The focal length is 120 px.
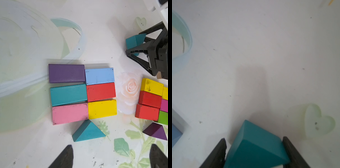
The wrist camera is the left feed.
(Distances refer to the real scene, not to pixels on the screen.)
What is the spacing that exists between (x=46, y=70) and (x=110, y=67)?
117 mm

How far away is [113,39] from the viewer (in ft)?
0.873

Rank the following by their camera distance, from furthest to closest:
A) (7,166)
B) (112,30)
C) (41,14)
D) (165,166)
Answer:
(112,30)
(41,14)
(7,166)
(165,166)

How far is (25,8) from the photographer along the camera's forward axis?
232 mm

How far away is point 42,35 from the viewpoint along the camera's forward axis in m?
0.235

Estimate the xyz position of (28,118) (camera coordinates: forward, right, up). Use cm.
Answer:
(22.3, -8.6, -5.2)

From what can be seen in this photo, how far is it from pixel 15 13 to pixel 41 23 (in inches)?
1.49

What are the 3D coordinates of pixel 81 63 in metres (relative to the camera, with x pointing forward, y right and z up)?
(0.247, -0.003, 0.038)

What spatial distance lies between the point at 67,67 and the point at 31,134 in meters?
0.118

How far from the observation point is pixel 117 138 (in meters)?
0.255

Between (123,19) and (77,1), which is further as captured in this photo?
(123,19)

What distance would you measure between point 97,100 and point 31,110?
0.110 meters

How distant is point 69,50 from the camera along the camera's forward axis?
0.243 metres

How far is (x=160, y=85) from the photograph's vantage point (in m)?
0.273

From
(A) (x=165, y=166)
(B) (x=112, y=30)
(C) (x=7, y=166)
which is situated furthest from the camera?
(B) (x=112, y=30)

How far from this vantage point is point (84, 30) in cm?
25.2

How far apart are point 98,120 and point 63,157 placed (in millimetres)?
171

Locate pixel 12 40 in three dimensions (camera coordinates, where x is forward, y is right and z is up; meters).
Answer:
(0.225, -0.108, 0.065)

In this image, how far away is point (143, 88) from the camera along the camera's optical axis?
10.54 inches

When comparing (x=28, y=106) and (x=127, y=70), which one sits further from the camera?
(x=127, y=70)

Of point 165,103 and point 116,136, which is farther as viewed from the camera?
point 165,103

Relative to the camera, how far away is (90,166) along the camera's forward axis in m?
0.240

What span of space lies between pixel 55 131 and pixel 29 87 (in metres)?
0.083
